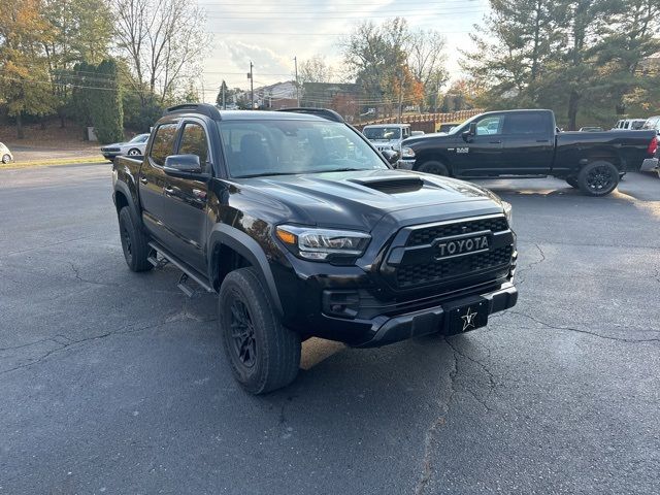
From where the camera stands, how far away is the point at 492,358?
3633 millimetres

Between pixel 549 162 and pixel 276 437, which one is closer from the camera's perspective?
pixel 276 437

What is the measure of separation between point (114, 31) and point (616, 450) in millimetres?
52979

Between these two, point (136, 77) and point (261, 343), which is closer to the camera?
point (261, 343)

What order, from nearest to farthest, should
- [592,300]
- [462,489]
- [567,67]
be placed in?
[462,489] < [592,300] < [567,67]

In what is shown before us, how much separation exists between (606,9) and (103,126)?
38.8m

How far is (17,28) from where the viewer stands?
1526 inches

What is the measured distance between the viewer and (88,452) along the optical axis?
104 inches

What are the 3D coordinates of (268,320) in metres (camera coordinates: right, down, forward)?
(-0.37, 0.44, 2.87)

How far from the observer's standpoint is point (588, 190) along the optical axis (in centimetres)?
1108

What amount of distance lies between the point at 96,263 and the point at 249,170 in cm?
378

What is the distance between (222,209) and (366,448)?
6.09 feet

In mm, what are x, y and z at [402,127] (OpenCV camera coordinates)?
(3265, -5396, 21125)

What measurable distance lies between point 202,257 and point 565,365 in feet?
9.60

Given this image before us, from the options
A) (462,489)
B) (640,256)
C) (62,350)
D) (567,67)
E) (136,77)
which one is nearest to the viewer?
(462,489)

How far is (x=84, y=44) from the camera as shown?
4653 cm

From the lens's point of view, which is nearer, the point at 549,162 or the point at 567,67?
the point at 549,162

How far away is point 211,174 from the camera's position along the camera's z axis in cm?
362

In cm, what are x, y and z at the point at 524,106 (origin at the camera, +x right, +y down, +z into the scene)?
(1317, -954, 3188)

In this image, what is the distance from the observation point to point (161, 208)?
4625mm

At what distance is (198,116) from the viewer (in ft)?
13.5

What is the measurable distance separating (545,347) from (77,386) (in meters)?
3.56

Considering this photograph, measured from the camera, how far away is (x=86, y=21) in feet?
151
